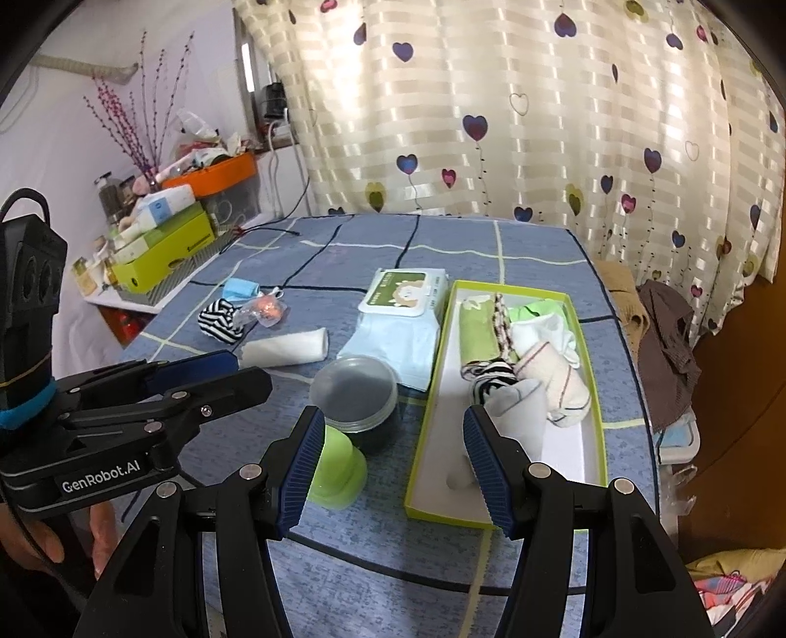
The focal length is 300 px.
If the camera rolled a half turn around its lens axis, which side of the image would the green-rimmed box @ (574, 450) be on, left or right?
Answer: left
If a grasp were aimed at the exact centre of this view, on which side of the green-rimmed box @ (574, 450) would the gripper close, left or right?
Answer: left
